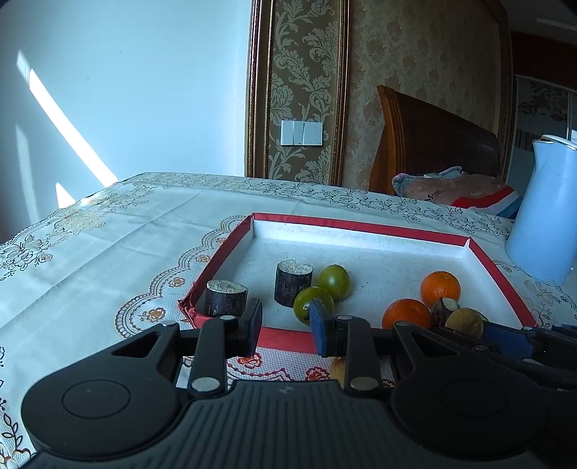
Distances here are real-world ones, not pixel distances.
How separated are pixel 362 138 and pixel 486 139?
1.475 meters

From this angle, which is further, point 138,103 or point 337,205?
point 138,103

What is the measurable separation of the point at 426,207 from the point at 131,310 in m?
0.569

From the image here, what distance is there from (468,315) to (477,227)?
437mm

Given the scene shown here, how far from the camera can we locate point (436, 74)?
3.934ft

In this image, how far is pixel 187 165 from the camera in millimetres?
831

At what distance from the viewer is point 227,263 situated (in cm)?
27.6

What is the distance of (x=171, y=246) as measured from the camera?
1.083ft

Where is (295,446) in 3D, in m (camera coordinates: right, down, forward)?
(0.002, 0.040, 0.041)

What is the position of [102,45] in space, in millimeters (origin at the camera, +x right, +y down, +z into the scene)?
(-570, -608, 525)

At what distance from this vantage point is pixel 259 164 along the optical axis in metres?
0.886

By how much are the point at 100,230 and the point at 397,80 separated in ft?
4.443

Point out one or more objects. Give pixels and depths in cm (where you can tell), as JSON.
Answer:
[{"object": "red-rimmed tray", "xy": [364, 226], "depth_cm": 33.9}, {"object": "brownish-green fruit", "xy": [463, 321], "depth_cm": 13.6}, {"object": "pale blue kettle", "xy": [541, 217]}, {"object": "cushion", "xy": [451, 188], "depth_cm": 104.5}]

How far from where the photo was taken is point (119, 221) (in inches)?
15.40

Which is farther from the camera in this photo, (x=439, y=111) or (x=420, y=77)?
(x=439, y=111)

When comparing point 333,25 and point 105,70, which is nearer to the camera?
point 105,70

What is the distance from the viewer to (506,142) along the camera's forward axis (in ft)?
6.688

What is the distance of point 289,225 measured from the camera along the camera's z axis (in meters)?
0.348
